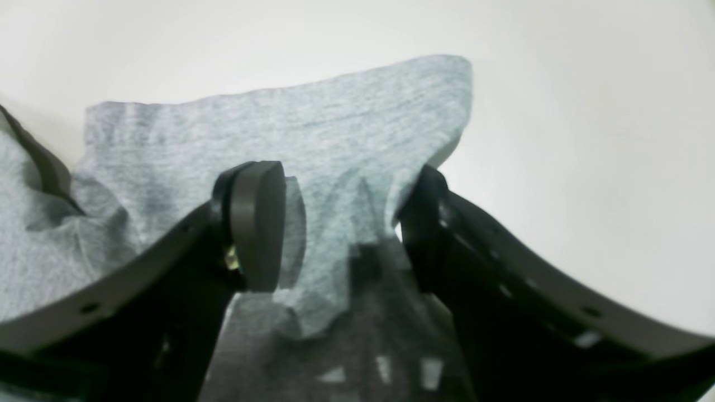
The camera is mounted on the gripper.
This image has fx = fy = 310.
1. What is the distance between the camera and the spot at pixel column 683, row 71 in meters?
approx. 0.104 metres
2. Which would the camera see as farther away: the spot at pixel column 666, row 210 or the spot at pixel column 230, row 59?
the spot at pixel column 230, row 59
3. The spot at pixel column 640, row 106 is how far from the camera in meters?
approx. 0.105 metres
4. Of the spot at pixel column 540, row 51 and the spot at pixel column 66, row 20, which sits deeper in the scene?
the spot at pixel column 66, row 20
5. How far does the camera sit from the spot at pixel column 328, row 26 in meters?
approx. 0.122 metres
